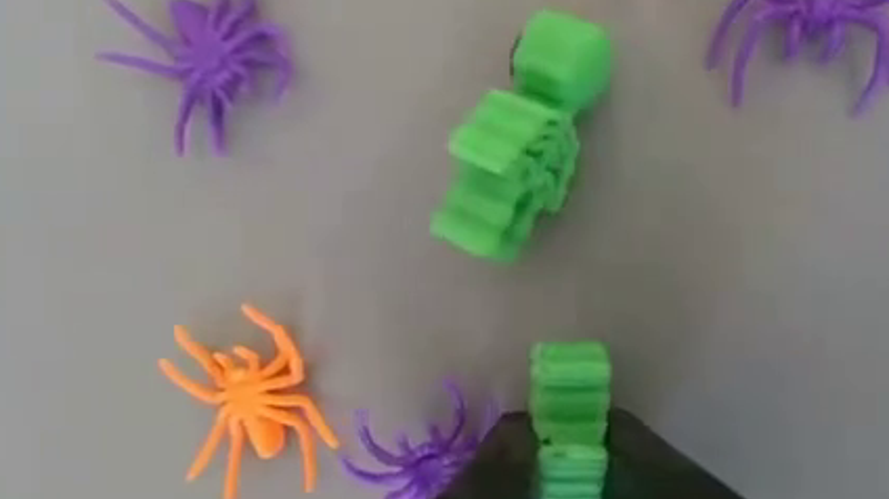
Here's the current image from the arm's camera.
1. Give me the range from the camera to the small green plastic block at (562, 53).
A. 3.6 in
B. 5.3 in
A
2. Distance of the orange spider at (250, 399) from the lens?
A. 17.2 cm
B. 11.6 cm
B
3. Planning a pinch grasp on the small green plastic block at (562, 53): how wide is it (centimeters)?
1.4 cm.
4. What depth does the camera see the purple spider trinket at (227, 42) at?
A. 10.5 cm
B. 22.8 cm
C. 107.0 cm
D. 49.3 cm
A
